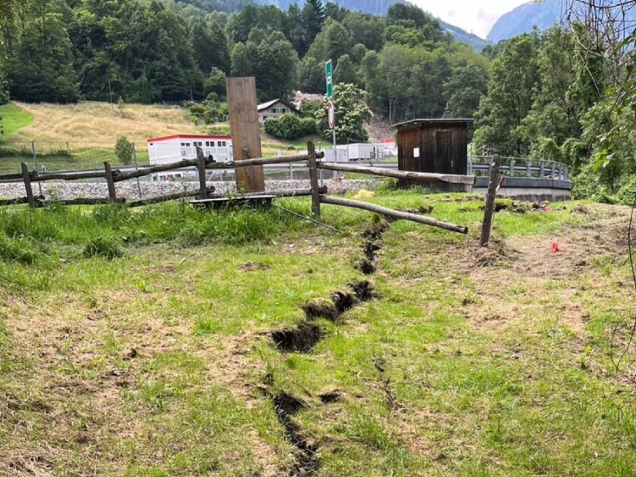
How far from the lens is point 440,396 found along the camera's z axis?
3.55 meters

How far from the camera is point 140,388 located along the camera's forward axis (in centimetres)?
311

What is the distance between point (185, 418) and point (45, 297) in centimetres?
243

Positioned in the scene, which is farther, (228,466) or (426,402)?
(426,402)

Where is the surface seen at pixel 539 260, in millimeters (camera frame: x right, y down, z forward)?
(3170, 314, 6787)

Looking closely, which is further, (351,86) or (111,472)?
(351,86)

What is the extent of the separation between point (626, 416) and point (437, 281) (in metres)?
3.18

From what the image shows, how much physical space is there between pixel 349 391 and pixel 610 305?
3116 mm

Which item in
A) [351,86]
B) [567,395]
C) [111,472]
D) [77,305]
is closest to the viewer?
[111,472]

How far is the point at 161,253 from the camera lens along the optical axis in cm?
699

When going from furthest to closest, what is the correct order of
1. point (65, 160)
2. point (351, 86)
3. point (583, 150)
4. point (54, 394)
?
point (351, 86) → point (65, 160) → point (583, 150) → point (54, 394)

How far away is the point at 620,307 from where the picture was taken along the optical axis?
4753mm

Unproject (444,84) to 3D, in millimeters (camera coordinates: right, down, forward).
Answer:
(20583, -24909, 78855)

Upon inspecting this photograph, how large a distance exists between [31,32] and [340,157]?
49300 millimetres

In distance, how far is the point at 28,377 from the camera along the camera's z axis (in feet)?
9.48

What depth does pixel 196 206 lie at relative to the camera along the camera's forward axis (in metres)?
8.56

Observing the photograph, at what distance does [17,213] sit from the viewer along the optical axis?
7.86m

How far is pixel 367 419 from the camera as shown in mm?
3164

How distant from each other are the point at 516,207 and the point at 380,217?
4.26 m

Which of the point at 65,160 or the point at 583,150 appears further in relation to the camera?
the point at 65,160

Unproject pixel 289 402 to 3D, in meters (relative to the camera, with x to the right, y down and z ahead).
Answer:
(-0.19, 1.12, 3.25)

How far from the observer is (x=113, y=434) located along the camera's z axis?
2624 mm

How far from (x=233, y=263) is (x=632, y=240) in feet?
17.2
